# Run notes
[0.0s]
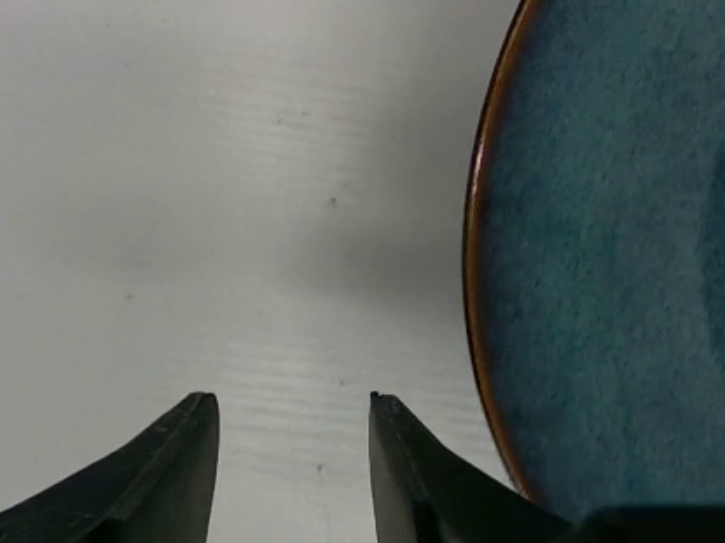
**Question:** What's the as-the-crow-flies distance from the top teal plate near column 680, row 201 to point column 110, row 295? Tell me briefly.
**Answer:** My estimate is 174 millimeters.

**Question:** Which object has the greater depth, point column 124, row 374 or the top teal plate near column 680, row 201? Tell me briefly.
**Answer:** It's point column 124, row 374.

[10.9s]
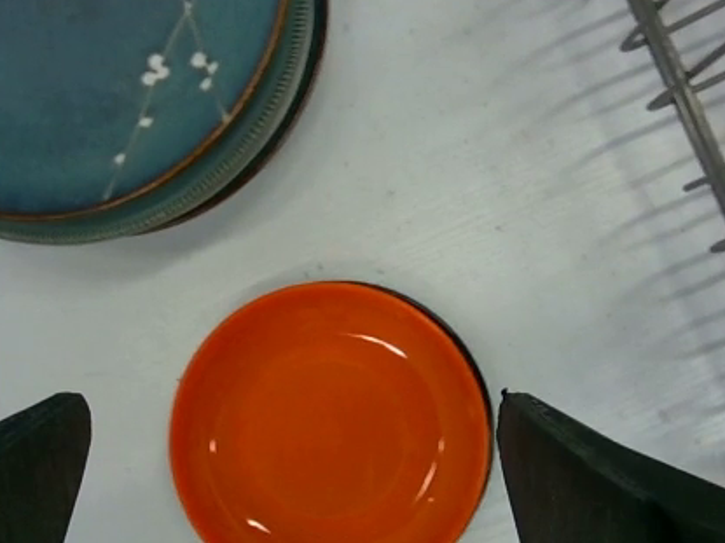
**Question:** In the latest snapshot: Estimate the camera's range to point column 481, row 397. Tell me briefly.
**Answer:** Roughly 319 millimeters.

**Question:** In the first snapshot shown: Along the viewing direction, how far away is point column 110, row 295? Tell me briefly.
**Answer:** 228 millimeters.

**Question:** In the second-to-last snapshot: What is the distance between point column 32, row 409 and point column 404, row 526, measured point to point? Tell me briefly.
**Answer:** Straight line: 196 millimeters.

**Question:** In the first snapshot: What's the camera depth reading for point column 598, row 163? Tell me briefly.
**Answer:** About 135 millimeters from the camera.

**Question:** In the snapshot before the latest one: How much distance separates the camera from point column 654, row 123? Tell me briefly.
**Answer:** Roughly 135 millimeters.

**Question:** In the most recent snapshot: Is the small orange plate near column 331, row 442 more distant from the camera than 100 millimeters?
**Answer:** Yes.

